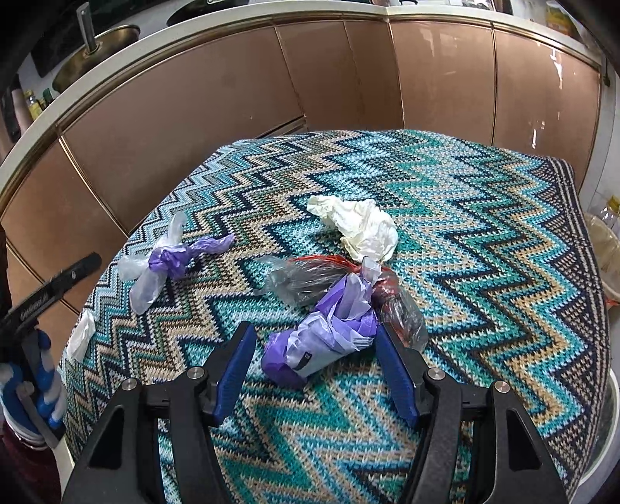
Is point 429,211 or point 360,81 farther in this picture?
point 360,81

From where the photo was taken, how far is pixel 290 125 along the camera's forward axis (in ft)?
1.96

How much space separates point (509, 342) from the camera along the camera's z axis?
10.5 cm

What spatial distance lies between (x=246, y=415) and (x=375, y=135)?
34.2 cm

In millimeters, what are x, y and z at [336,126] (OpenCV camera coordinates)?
(69, -467, 712)

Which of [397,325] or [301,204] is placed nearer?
[397,325]

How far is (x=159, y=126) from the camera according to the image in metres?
0.36

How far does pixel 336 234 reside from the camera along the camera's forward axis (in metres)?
0.20

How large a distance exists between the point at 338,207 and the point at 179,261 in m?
0.14

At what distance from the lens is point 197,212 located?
281mm

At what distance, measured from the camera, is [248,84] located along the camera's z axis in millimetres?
451

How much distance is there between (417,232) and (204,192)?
291mm

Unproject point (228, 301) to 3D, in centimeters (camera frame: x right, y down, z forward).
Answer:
(-6.8, 2.9, 17.8)

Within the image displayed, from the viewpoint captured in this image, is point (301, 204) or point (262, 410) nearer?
point (262, 410)

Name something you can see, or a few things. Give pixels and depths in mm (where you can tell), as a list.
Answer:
- small white scrap (81, 333)
- crumpled white tissue (364, 225): 165 mm
- red tie (306, 279)
- wicker basket (605, 252)
- zigzag tablecloth (465, 233): 163 mm

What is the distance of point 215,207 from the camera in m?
0.27

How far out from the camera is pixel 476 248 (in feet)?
0.50

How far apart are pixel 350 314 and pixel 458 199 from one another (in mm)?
159
